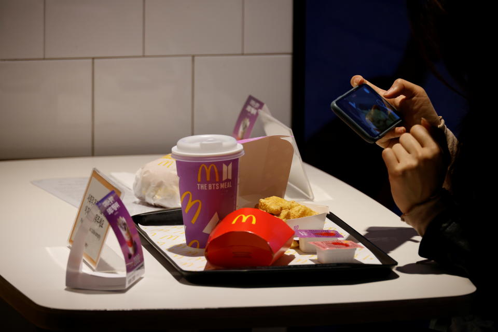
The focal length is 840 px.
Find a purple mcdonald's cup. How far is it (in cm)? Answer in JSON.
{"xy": [206, 182], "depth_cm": 111.4}
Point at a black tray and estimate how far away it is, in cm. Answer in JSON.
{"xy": [273, 270], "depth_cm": 103.7}
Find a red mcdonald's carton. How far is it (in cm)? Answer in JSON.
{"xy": [248, 239], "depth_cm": 105.2}
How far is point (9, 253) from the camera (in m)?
1.142
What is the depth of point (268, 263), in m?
1.061
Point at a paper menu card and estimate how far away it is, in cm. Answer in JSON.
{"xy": [98, 220], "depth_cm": 104.5}
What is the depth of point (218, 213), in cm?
113.5
